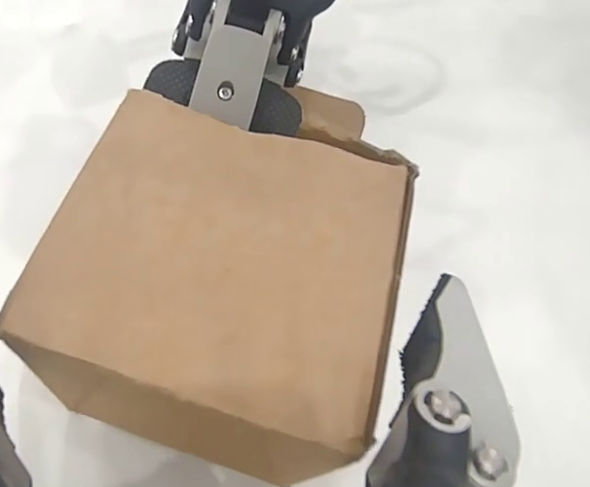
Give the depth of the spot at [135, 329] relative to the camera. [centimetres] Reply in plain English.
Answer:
In this image, the depth of the spot at [135, 329] is roughly 9.8 centimetres.
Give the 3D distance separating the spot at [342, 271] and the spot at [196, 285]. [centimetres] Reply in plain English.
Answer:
From the spot at [342, 271] to the spot at [196, 285] it is 3.6 centimetres.
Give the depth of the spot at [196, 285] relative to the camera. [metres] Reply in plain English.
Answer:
Relative to the camera, the spot at [196, 285] sits at a depth of 0.107 metres.
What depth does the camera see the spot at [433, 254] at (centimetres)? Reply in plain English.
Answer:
The camera sees the spot at [433, 254] at a depth of 22.1 centimetres.
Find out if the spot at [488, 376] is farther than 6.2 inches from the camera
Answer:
nope
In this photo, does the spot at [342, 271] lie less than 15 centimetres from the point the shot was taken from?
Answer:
yep
